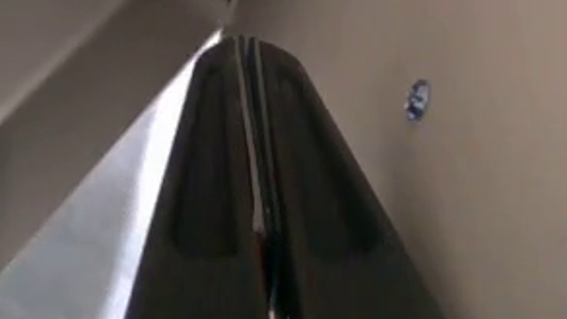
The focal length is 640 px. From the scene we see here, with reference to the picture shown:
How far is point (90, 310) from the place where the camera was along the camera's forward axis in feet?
2.108

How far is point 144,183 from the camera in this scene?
0.689 metres

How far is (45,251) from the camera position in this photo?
637 mm

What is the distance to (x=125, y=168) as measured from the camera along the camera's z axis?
0.684m

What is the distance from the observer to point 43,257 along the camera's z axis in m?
0.635

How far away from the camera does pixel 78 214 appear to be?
0.658 metres
